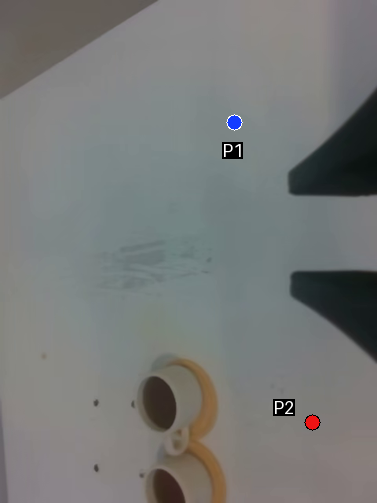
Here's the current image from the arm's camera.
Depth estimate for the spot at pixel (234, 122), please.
38.8 cm
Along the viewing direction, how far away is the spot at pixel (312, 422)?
34.7 cm
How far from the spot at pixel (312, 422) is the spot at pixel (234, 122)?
23.9 cm
